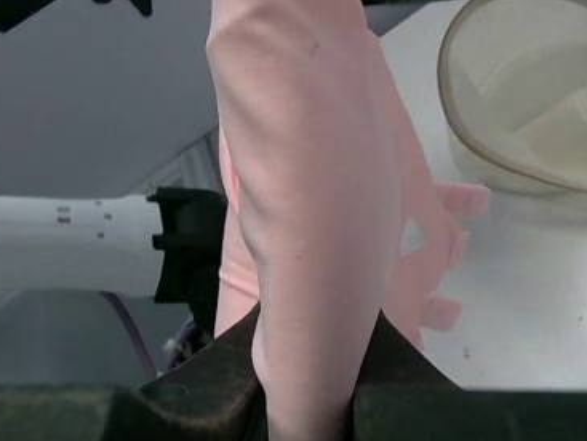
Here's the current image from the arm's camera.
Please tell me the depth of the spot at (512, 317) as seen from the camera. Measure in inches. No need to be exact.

18 inches

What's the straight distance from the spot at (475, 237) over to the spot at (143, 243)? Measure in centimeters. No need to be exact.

26 centimeters

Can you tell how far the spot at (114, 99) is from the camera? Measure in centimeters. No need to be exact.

73 centimeters

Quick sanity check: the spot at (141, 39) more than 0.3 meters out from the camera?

yep

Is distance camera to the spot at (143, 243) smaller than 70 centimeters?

yep

